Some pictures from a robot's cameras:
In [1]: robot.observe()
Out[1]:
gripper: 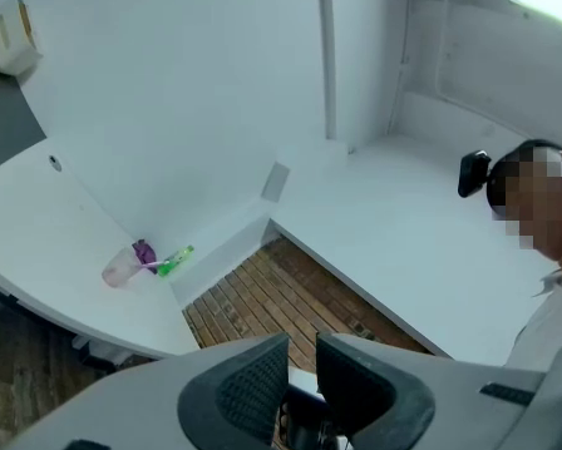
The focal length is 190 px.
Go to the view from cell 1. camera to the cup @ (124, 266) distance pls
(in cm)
41.0
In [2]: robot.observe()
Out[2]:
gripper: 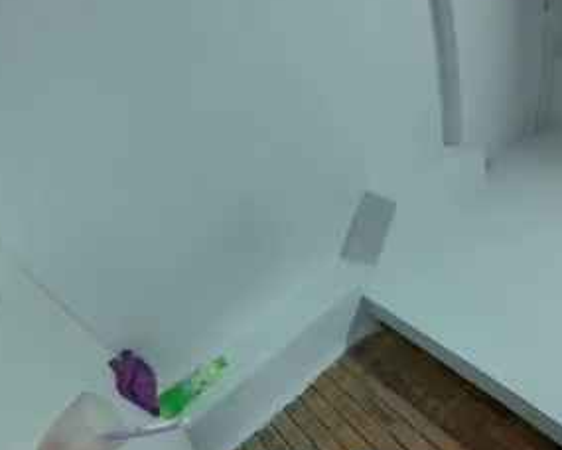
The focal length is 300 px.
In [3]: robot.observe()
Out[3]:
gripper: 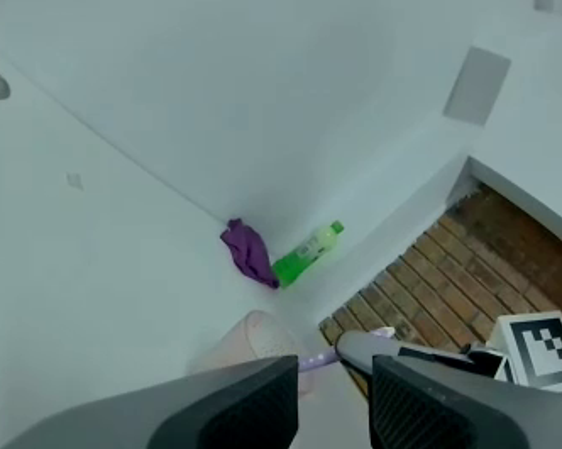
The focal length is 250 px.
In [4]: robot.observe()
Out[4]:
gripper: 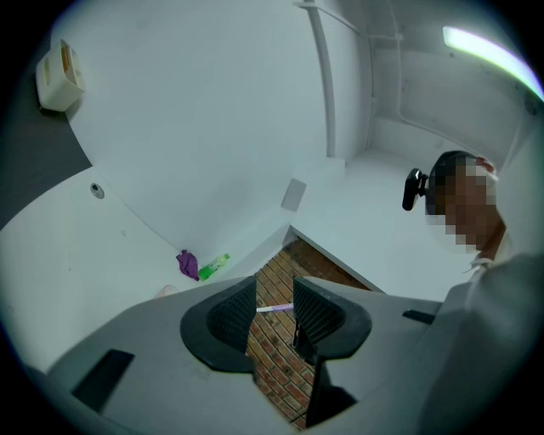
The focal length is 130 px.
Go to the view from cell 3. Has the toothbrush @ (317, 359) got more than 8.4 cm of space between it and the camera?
Yes
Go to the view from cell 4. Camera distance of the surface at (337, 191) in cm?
101.2
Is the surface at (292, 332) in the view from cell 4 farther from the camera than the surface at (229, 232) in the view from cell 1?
No
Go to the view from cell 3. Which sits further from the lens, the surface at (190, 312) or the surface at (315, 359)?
surface at (190, 312)
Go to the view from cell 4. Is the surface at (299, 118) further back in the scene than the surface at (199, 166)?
Yes
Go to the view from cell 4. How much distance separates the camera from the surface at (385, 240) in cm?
63.8
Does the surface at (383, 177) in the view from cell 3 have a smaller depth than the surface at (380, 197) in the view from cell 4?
Yes
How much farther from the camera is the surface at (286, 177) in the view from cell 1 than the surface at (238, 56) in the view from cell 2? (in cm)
40.5
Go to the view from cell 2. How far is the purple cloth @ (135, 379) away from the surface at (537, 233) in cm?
128.6
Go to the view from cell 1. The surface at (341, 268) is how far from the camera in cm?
81.8
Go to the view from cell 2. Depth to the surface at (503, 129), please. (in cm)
123.6
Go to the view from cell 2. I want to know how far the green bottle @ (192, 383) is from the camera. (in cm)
63.7
